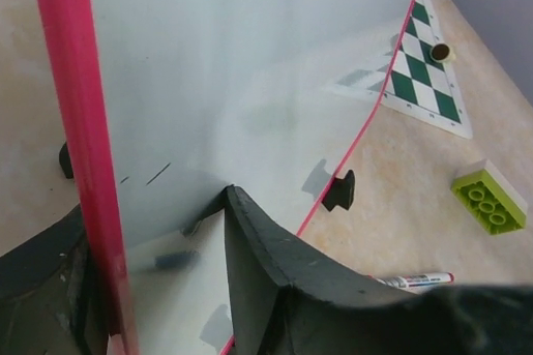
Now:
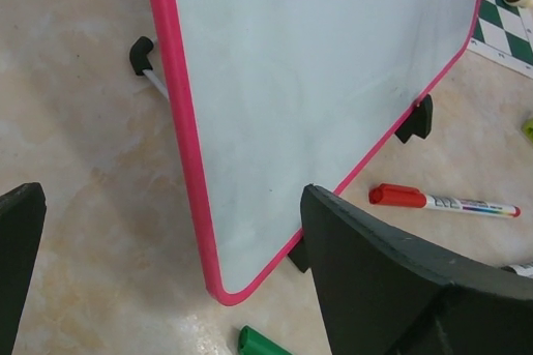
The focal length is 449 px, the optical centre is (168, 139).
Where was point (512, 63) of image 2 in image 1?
[440, 122]
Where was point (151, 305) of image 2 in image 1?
out of view
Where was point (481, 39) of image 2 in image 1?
[414, 102]
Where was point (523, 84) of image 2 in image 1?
[449, 141]
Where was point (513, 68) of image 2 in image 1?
[441, 127]
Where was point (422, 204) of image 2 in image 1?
hidden
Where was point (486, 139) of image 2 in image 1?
[423, 205]
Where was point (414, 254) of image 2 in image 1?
on the gripper
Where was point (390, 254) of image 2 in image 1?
on the gripper
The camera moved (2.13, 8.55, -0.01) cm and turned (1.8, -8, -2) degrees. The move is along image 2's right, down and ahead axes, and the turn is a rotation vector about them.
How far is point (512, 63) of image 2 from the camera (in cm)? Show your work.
In image 1: (440, 122)
Lens distortion: small
Corrected for the turn = (440, 122) rotated by (-1.8, 8, 2) degrees = (534, 147)
Parallax in y = 147 − 63 = 84 px
Pixels from centre = 147 − 139 = 8 px
Depth = (focal length × move down − pixels from centre × move ahead) / parallax = (449 × 8.55 − 8 × (-0.01)) / 84 = (3838.95 − (-0.08)) / 84 = 3839.03 / 84 = 45.7 cm
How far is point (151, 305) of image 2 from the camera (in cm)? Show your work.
In image 1: out of view, so can't triangulate
Depth by eye ≈ 22.1 cm
